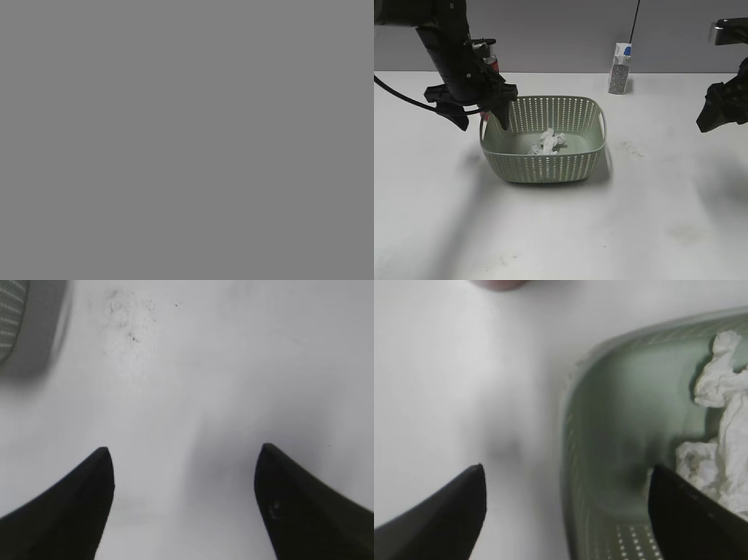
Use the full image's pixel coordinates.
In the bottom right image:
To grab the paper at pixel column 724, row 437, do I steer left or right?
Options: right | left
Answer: right
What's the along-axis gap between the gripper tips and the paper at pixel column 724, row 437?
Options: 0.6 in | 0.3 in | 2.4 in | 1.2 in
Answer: 2.4 in
